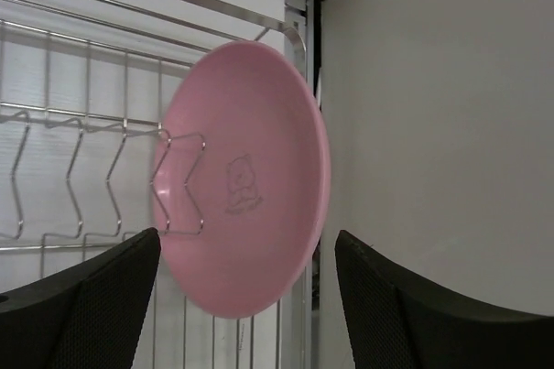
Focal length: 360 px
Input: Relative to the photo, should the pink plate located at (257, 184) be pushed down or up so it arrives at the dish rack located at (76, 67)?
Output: up
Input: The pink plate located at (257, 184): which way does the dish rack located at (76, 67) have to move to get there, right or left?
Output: right
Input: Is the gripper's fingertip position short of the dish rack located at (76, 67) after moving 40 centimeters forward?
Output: no
